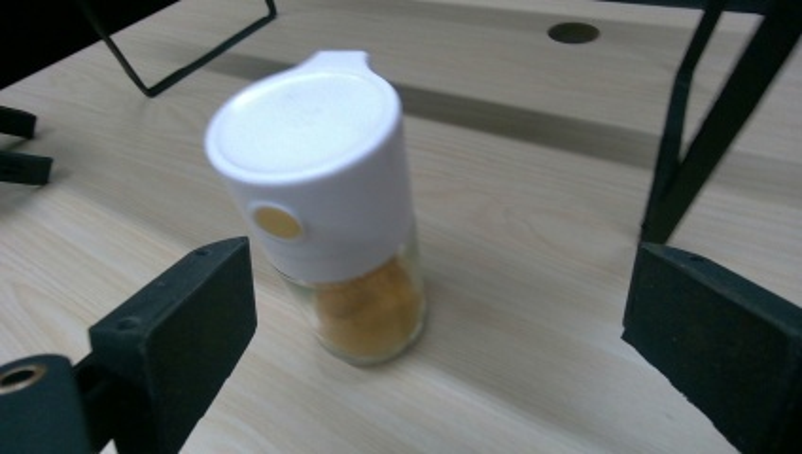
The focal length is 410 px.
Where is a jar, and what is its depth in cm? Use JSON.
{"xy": [326, 199], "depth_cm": 13.0}
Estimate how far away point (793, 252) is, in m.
0.227
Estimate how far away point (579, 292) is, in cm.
22.4
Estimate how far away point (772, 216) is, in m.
0.245
